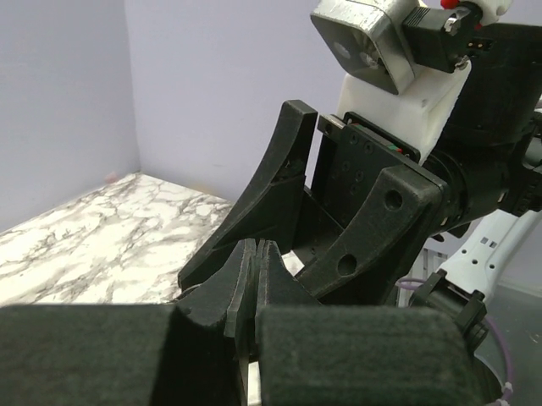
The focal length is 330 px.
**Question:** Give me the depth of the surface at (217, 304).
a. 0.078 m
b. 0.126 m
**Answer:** a. 0.078 m

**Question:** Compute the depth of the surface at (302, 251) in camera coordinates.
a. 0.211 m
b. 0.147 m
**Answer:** a. 0.211 m

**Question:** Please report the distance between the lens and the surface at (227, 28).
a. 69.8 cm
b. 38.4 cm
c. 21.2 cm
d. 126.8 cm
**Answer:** a. 69.8 cm

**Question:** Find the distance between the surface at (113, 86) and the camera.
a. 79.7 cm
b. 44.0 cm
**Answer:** a. 79.7 cm

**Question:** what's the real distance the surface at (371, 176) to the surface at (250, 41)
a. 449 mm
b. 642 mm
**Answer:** b. 642 mm

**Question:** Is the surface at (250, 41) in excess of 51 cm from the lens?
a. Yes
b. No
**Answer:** a. Yes

